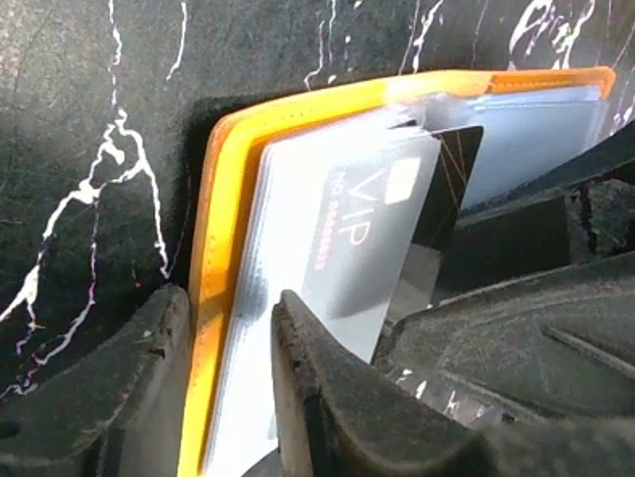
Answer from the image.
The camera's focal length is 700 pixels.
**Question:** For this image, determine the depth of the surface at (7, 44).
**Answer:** 9.3cm.

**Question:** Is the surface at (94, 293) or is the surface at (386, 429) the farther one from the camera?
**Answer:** The surface at (94, 293), I'd say.

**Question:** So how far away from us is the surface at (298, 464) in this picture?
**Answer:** The camera is 9.3cm from the surface at (298, 464).

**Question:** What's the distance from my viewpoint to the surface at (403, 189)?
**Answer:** Roughly 17.4cm from the viewpoint.

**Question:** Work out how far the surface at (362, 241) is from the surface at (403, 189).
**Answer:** Straight line: 1.6cm.

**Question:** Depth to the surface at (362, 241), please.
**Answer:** Maybe 17.2cm.

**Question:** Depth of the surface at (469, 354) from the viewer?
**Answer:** Maybe 17.2cm.

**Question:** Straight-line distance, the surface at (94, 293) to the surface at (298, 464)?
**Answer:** Estimated: 5.7cm.

